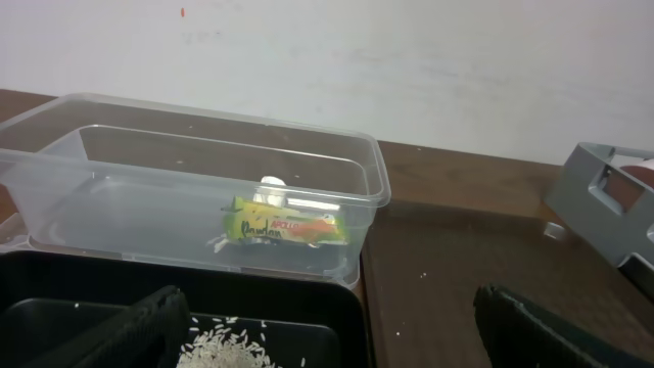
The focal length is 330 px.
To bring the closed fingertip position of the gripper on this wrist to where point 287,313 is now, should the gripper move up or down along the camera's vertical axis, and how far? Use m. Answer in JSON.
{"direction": "down", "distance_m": 0.070}

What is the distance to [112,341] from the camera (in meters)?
0.066

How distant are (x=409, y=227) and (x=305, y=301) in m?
0.188

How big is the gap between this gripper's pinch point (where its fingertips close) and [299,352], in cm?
18.2

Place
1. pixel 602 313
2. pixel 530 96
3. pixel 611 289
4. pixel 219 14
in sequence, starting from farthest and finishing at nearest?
pixel 530 96 > pixel 219 14 > pixel 611 289 > pixel 602 313

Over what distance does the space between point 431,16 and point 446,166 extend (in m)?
0.242

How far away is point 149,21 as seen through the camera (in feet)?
1.677

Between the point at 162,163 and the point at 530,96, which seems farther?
the point at 530,96

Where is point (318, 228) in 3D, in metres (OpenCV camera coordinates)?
(-0.010, 0.037, 0.282)

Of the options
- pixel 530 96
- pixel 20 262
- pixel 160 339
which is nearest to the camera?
pixel 160 339

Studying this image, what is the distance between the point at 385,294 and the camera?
30.9cm

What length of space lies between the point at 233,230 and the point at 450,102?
465 millimetres

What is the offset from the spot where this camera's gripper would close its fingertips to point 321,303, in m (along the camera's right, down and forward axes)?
(-0.006, 0.061, 0.170)

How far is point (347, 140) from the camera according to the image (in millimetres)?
360

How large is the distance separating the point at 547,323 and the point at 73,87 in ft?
2.339

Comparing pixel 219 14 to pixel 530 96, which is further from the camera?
pixel 530 96

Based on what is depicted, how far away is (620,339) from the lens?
1.009ft

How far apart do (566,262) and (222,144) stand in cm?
42.9

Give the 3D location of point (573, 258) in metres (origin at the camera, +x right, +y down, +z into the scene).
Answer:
(0.301, 0.090, 0.404)

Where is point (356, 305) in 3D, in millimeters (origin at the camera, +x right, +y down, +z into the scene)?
(20, 91, 252)

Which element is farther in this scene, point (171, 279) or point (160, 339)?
point (171, 279)

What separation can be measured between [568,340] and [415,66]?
1.819ft

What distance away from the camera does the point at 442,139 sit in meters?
0.626

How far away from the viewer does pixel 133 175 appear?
0.248m

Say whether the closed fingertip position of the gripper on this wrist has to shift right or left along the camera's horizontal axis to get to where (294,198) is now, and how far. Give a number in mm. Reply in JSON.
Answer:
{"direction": "left", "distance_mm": 26}

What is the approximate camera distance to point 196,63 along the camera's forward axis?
543 mm

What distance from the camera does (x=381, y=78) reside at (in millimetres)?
564
